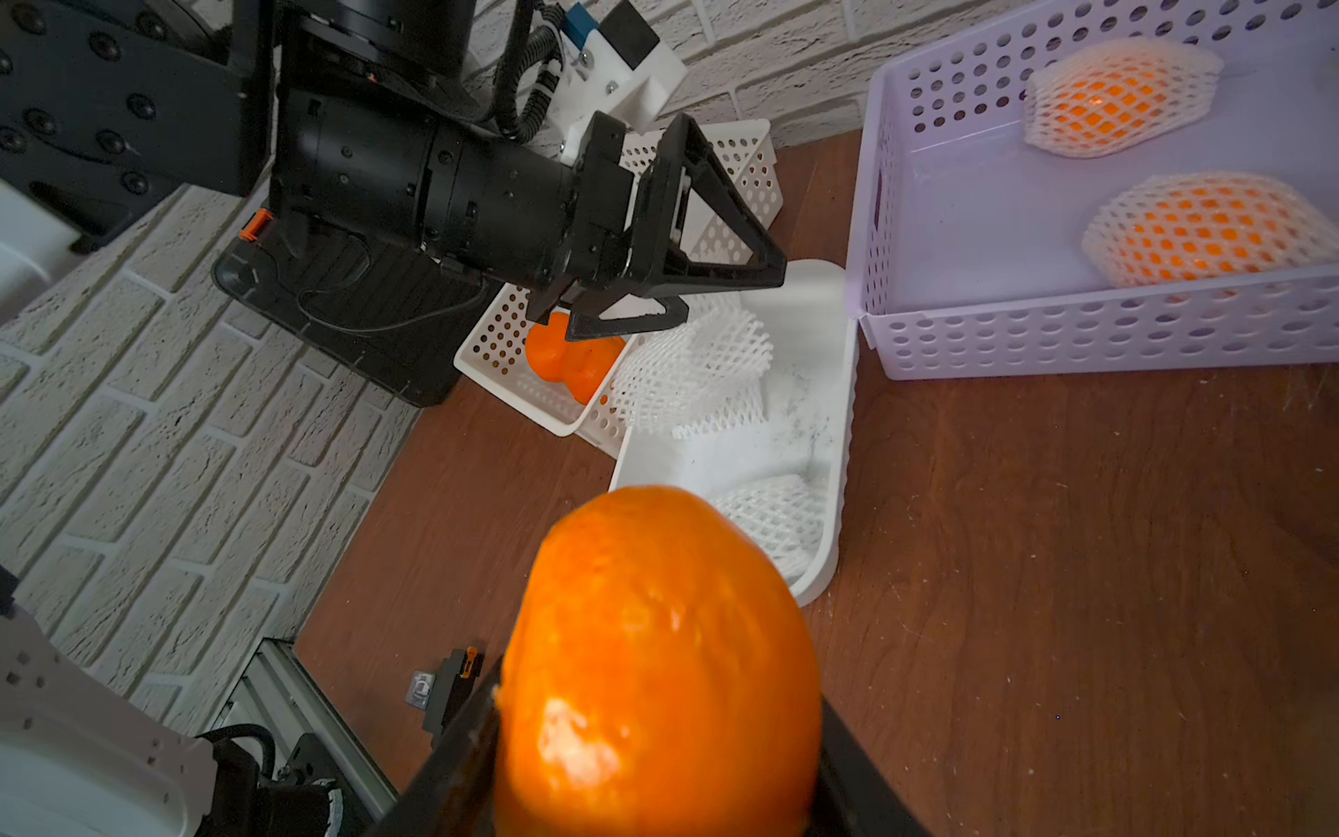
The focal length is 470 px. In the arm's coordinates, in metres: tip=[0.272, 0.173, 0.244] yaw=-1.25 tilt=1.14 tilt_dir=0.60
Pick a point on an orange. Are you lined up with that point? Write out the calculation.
Orange: pixel (652, 653)
Spot straight below the gripper: (649, 678)
Offset right in the picture ≈ 0.020 m
Offset up in the picture ≈ -0.001 m
Picture right, in the arm's axes = (cos(yaw), sin(yaw)) = (cos(-1.25), sin(-1.25)) = (0.315, -0.949)
Picture up, in the arm's axes = (-sin(yaw), cos(yaw)) = (0.949, 0.315)
Move = offset right · picture right + offset up · picture up = 0.020 · (0.315, -0.949) + (-0.001) · (0.949, 0.315) = (0.005, -0.019) m
New position = tip + move = (0.272, 0.173) + (0.005, -0.019) = (0.277, 0.154) m
Length of the move = √(0.005² + (-0.019)²) = 0.01965 m
Lined up (within 0.02 m)? 0.01965 < 0.02, so yes
